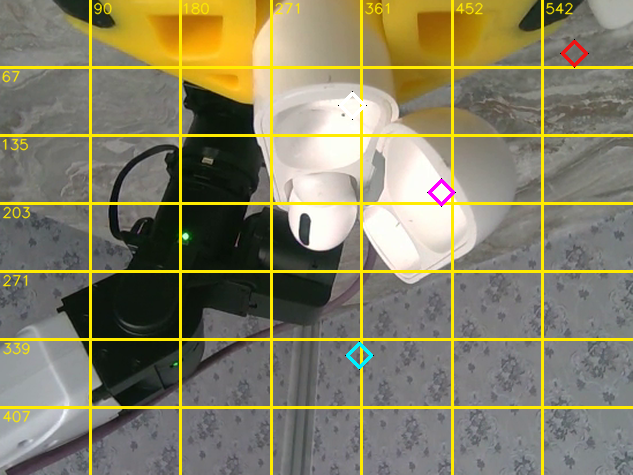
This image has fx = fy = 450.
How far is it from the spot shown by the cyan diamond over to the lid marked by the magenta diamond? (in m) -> 0.819
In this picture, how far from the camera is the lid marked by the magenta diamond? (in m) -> 0.061
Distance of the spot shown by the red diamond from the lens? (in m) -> 0.372
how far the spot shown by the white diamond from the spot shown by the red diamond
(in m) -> 0.396
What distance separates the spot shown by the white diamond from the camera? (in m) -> 0.064
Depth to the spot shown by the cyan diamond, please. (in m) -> 0.845
